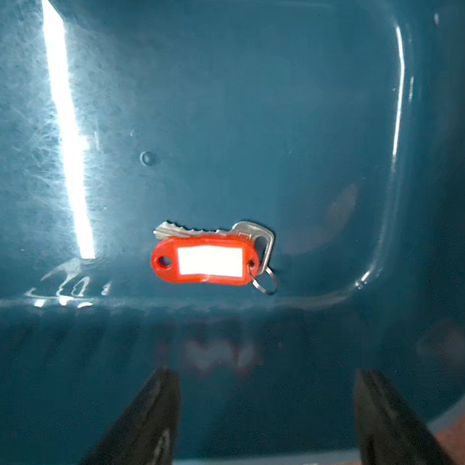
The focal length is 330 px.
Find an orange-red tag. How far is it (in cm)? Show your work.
Position in the image: (212, 257)
Edge pixels: (152, 256), (259, 260)
Apparent size = √((259 − 152)² + (260 − 256)²) = 107 px
Actual size ≈ 4.9 cm
Distance = focal length × actual size / apparent size = 330 × 4.9 / 107 = 15.1 cm
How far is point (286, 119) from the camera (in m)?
0.140
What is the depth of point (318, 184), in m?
0.148
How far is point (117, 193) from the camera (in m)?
0.144
